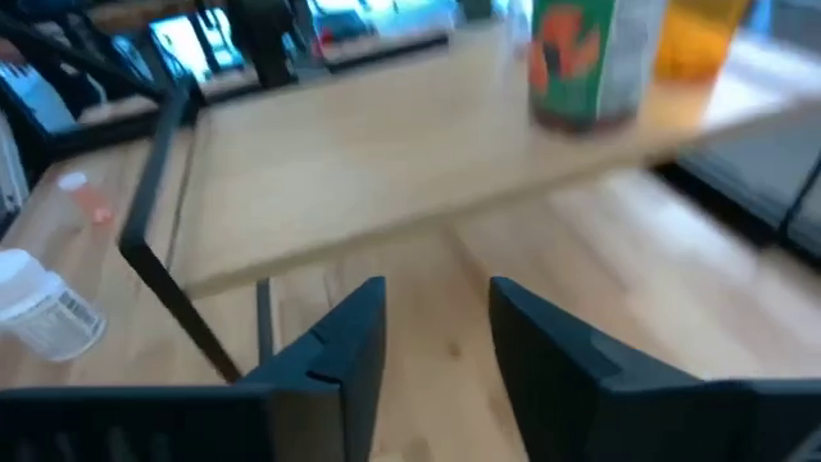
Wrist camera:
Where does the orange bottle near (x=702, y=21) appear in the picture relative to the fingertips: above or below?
above

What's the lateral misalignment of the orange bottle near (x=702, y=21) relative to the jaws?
161 mm to the right

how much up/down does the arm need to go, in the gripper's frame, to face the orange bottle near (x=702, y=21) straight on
84 mm up

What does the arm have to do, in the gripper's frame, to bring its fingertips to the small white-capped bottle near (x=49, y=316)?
291 mm to the left, then 123 mm down, then 183 mm forward

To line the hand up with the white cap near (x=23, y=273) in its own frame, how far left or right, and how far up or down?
297 mm to the left, then 85 mm down

